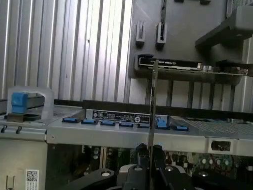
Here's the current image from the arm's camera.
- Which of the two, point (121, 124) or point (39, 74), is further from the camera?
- point (39, 74)
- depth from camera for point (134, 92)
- ~14.3 in
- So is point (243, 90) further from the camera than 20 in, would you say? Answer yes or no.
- no
